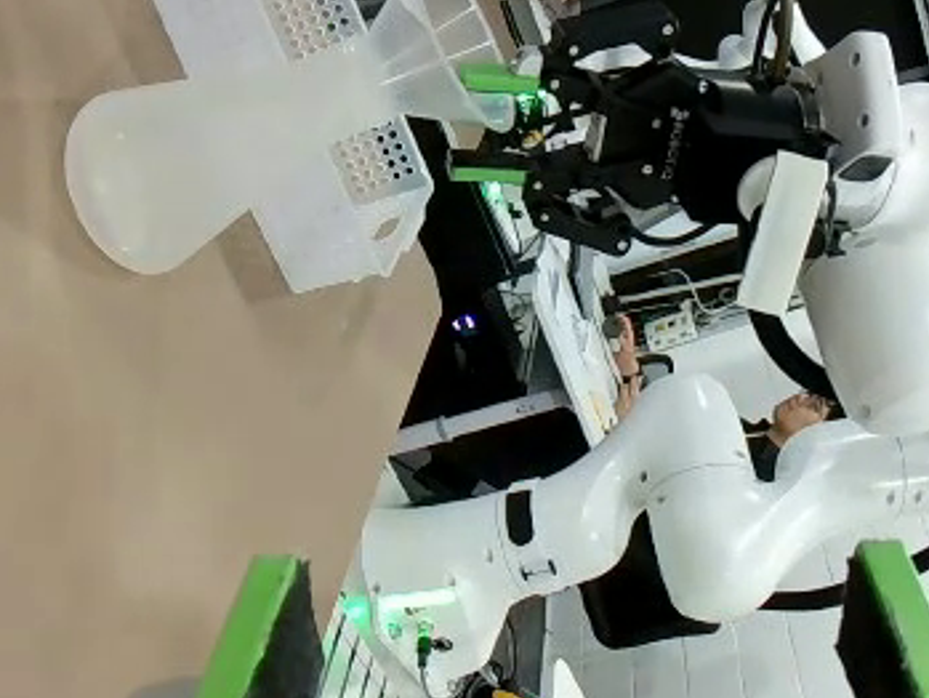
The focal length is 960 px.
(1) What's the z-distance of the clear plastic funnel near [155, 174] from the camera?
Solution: 45.6 cm.
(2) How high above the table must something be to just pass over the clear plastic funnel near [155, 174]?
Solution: 15.8 cm.
